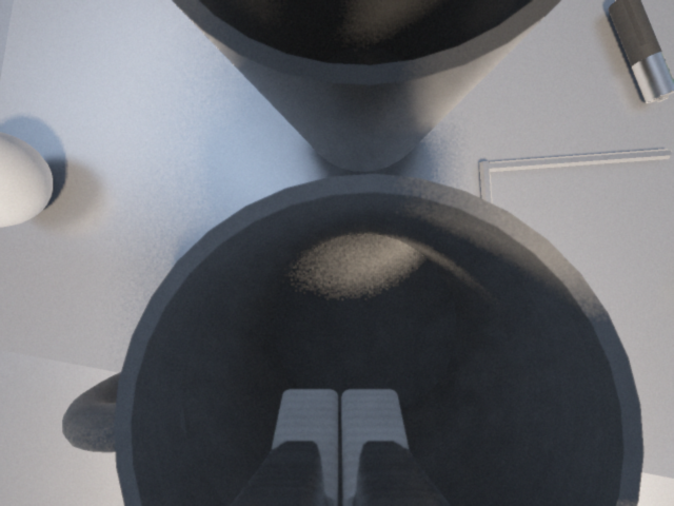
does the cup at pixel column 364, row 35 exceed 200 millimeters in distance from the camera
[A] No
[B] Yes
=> [A]
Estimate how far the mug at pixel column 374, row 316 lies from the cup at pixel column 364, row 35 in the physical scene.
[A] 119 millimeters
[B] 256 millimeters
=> [A]
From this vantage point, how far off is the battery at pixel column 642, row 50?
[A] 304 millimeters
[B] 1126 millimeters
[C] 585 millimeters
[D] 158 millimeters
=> [D]
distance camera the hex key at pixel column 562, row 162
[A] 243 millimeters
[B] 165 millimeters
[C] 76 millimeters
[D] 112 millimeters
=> [B]
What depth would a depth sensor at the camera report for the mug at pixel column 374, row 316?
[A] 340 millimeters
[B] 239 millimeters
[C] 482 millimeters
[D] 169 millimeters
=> [D]
